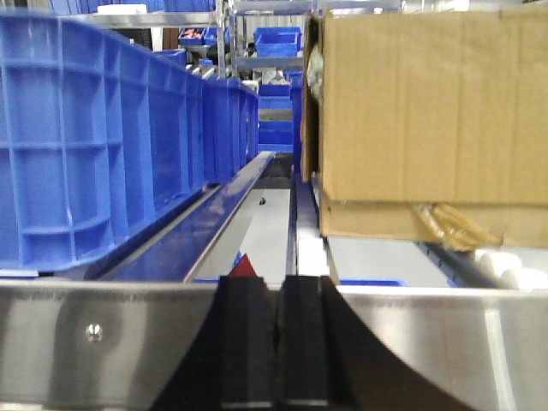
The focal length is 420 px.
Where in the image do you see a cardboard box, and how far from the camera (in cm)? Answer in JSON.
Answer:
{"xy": [428, 120], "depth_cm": 34.4}

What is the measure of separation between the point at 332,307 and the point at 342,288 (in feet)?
0.45

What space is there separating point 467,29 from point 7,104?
0.33 m

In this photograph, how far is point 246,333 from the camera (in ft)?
0.29

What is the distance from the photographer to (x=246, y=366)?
79 mm

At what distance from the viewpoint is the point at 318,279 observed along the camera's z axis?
4.41 inches

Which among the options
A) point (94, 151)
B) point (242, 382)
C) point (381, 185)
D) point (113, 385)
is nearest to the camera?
point (242, 382)

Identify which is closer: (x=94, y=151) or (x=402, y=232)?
(x=94, y=151)

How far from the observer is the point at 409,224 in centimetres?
36.6

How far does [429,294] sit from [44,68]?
25.8 centimetres

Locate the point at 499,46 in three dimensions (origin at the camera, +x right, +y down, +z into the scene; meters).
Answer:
(0.173, -0.113, 0.329)

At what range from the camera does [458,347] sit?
233 mm

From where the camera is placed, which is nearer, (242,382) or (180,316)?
(242,382)

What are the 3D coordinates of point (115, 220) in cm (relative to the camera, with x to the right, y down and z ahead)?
(-12.1, 2.1, 32.0)

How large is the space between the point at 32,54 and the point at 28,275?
136 millimetres

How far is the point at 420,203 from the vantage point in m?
0.36

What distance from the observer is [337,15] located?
344mm

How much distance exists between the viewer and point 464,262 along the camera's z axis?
0.36 m
